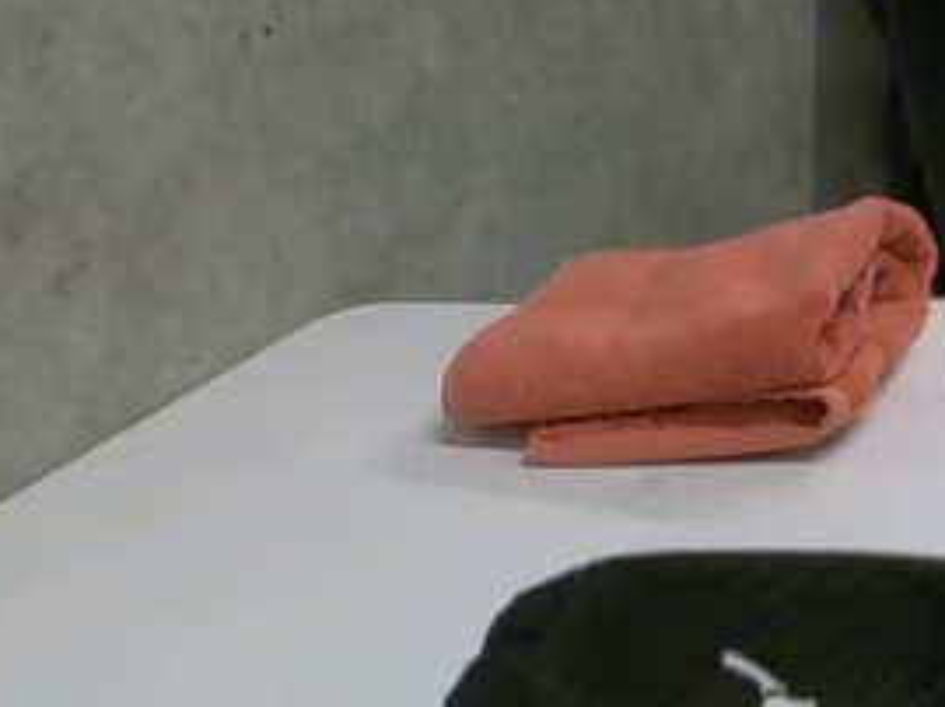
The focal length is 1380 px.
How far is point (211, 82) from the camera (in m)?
0.939
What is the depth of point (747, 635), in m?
0.226
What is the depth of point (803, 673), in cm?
21.7
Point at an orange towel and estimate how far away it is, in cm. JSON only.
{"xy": [701, 334], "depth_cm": 61.8}
